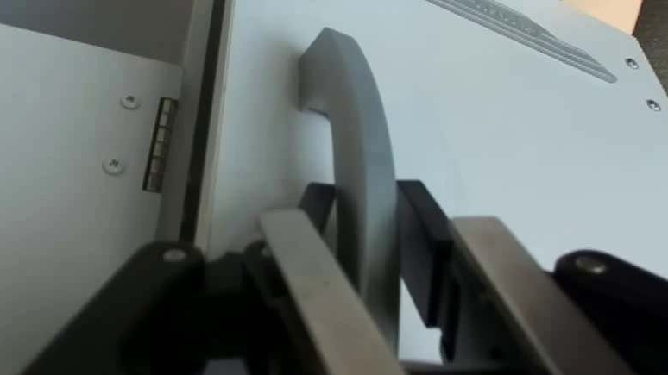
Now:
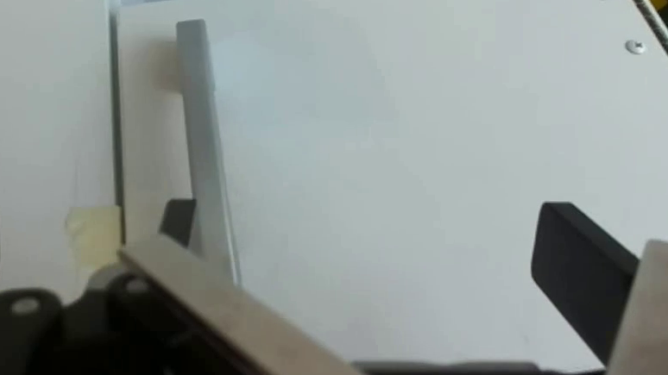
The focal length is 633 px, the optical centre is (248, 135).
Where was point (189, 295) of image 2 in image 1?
on the gripper
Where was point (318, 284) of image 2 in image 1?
out of view
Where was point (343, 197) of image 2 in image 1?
out of view
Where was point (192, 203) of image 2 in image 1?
on the gripper
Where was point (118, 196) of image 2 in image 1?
out of view
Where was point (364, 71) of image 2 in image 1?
out of view
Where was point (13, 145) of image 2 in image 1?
out of view
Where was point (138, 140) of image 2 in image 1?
out of view
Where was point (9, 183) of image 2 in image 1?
out of view
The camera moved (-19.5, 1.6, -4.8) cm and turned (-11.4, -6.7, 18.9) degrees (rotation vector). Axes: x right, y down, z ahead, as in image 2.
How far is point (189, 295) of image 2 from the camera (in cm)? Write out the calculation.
Match in image 1: it moves with the camera, so can't triangulate
Depth by eye ≈ 10.0 cm
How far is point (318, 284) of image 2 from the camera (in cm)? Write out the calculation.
Match in image 1: out of view, so can't triangulate
Depth by eye ≈ 23.4 cm
